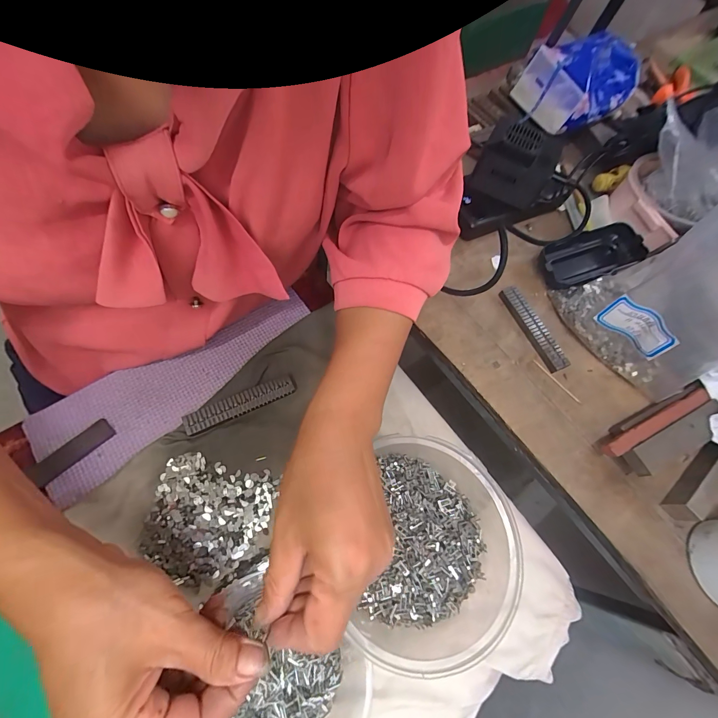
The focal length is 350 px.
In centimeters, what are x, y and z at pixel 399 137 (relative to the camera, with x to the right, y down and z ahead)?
(2.4, -13.3, 20.9)

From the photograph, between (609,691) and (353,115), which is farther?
(609,691)

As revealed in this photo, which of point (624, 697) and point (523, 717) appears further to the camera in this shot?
point (523, 717)

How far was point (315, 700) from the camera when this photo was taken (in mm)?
240

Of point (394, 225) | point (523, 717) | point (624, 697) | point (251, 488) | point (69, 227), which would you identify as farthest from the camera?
point (523, 717)

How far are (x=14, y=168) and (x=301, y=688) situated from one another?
34.8 centimetres

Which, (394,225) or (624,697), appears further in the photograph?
(624,697)

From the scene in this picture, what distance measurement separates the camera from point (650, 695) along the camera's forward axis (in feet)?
1.03

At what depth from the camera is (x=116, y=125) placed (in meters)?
0.17

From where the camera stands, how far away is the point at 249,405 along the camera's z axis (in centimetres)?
31.7

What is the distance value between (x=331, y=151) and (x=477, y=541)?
0.29 metres

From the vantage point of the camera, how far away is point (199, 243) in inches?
9.02

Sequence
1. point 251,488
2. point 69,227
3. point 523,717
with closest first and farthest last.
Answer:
point 69,227 < point 251,488 < point 523,717

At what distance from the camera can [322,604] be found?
6.33 inches

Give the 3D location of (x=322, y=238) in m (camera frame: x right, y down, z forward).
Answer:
(-0.031, -0.102, 0.293)

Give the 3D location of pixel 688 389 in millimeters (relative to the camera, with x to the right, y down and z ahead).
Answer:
(316, 29, 333)

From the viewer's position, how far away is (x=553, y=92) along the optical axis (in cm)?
41.9

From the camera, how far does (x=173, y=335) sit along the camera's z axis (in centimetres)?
30.1

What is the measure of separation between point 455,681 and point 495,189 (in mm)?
449

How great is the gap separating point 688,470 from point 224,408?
0.42m

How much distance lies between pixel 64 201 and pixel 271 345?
0.648 ft

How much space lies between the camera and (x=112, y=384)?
0.32m

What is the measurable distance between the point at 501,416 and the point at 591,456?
8.7 centimetres
